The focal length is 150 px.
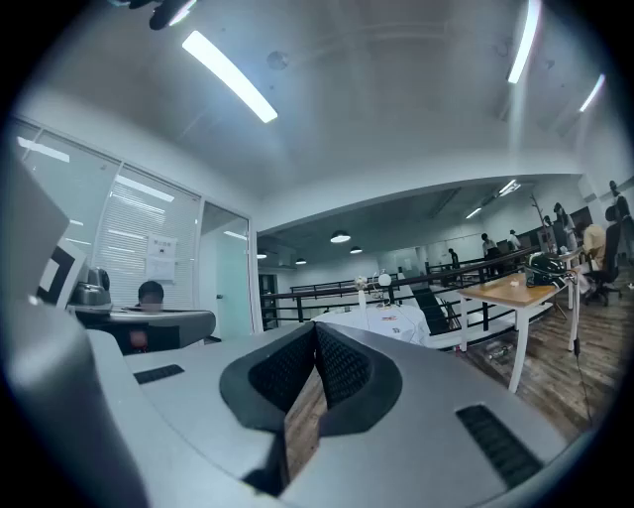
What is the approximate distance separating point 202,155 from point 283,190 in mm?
1474

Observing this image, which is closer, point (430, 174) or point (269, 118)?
point (269, 118)

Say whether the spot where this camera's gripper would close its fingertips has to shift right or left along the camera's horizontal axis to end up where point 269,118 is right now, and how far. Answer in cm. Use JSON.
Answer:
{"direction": "left", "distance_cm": 50.6}

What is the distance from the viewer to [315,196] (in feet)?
7.555

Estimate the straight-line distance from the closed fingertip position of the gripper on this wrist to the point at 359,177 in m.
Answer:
2.368

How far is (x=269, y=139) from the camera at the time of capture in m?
2.120

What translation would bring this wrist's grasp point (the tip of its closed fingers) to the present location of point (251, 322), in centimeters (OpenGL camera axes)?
(-105.1, -109.1, -206.8)

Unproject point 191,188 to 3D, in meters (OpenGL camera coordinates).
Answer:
(-1.642, 0.838, -1.542)

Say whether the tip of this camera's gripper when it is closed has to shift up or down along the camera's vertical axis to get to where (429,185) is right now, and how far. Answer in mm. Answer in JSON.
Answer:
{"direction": "up", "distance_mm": 952}

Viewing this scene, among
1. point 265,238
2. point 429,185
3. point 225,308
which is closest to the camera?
point 429,185

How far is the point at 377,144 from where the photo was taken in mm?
2002

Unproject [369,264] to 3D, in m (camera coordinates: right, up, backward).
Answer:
(2.043, -0.489, -5.679)

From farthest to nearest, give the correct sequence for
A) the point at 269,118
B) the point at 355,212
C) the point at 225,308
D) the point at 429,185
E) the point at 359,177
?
the point at 355,212 → the point at 225,308 → the point at 359,177 → the point at 429,185 → the point at 269,118

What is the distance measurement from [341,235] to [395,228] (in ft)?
10.180

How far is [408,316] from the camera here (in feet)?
3.330

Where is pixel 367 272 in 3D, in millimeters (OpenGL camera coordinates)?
(1963, -799, -5667)

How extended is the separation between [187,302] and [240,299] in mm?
1021

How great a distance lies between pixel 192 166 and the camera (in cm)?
158.2

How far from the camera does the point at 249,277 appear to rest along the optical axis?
2.300m

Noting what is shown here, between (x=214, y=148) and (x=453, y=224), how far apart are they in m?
7.532

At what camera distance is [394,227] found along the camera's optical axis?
5438 millimetres

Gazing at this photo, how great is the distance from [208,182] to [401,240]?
5.977 metres

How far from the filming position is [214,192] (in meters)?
1.907

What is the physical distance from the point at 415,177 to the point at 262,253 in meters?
4.451

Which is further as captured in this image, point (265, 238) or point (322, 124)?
point (265, 238)

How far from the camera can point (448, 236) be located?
183.30 inches

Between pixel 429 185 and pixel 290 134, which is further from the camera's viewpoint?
pixel 290 134
